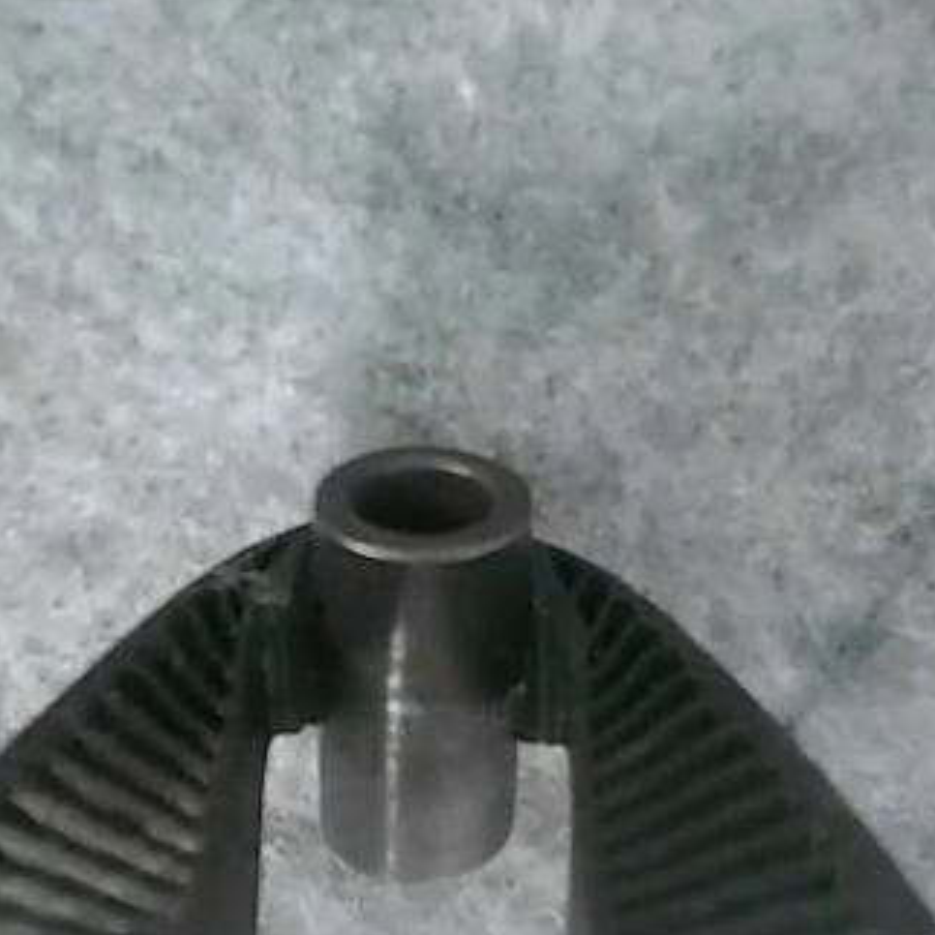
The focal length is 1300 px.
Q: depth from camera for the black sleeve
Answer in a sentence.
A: The distance from the camera to the black sleeve is 4.4 in.
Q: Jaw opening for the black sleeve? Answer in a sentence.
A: For the black sleeve, the width is 0.7 in.
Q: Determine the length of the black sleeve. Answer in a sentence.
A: The true length of the black sleeve, not its pixel size, is 1.5 in.
